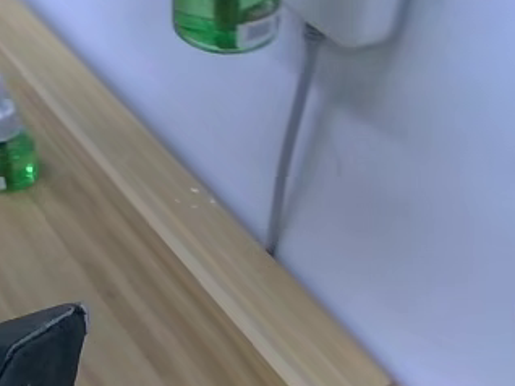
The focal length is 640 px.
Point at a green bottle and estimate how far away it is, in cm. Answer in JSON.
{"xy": [2, 150], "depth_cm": 43.8}
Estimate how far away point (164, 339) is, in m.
0.378
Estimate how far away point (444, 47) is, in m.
0.277
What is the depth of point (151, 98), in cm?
54.3
